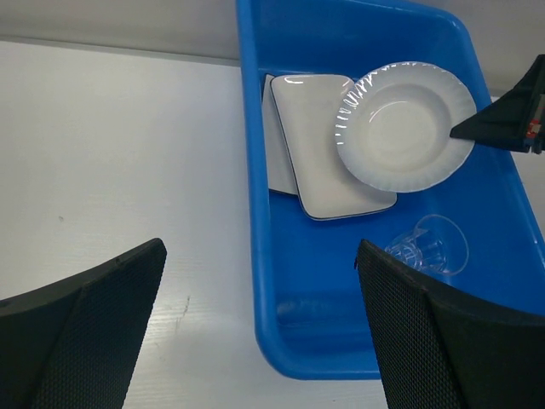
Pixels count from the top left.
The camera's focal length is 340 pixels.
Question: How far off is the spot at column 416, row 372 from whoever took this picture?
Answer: Around 86 mm.

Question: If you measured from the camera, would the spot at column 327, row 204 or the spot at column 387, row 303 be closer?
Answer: Should be the spot at column 387, row 303.

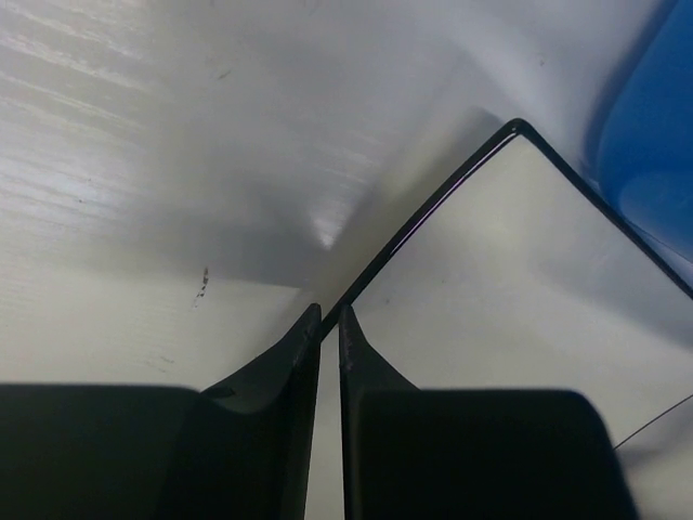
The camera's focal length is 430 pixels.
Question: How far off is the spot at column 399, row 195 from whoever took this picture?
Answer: Around 146 mm.

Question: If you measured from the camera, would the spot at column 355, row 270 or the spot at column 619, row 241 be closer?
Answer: Should be the spot at column 355, row 270.

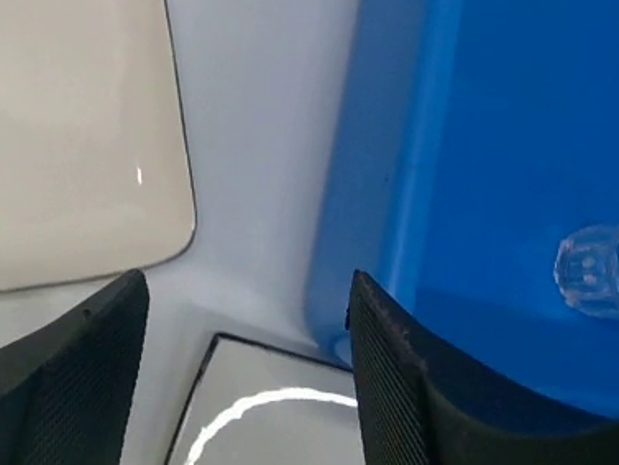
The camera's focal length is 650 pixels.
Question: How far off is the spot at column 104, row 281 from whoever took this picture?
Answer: Around 359 mm.

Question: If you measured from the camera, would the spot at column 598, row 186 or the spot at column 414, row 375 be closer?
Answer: Should be the spot at column 414, row 375.

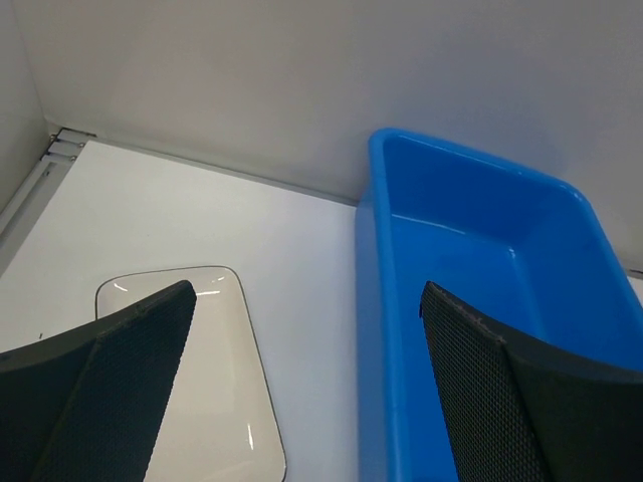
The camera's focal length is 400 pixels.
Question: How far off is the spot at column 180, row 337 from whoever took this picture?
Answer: Around 135 mm.

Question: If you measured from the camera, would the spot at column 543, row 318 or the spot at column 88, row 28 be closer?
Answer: Should be the spot at column 88, row 28.

